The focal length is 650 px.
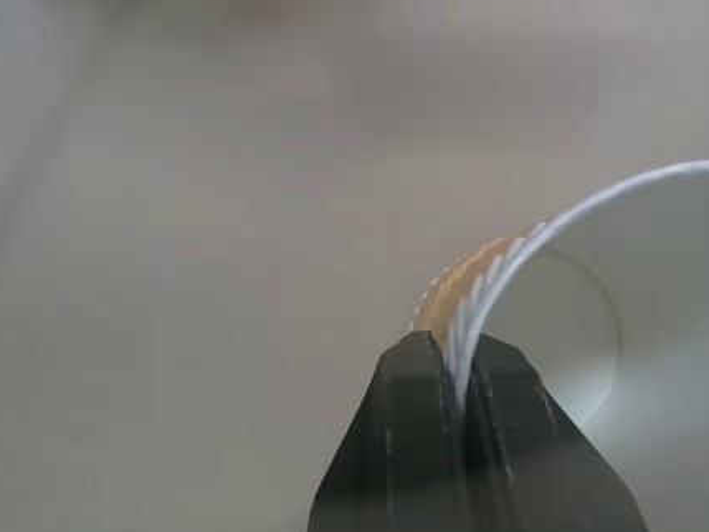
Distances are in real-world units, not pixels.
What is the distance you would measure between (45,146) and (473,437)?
0.14m

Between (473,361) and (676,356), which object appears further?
(676,356)

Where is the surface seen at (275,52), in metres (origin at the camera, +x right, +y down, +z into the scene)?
(-0.021, -0.056, 0.173)

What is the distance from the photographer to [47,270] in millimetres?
164

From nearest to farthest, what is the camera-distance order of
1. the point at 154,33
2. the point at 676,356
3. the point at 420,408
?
the point at 420,408 < the point at 676,356 < the point at 154,33

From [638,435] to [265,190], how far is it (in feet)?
0.36

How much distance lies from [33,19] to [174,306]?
0.08 meters

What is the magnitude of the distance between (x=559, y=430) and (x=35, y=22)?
0.15 m

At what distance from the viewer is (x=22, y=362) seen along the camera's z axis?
0.16m

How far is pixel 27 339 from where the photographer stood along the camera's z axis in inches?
6.45

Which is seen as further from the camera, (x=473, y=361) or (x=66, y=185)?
(x=66, y=185)

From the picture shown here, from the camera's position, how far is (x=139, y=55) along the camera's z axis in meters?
0.17

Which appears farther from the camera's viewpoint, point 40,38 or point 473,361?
point 40,38

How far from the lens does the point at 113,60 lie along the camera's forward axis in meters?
0.17

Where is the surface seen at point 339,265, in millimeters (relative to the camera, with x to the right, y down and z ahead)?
(-4, 0, 176)

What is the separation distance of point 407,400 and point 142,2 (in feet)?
0.45

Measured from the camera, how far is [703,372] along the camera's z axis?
0.13 m

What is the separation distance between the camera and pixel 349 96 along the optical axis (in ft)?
0.58

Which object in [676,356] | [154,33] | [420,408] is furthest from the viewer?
[154,33]

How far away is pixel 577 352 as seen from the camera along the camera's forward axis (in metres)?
0.16

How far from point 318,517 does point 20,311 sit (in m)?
0.13

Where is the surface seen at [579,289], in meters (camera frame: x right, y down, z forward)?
(0.054, 0.006, 0.155)

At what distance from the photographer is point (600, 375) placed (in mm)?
158
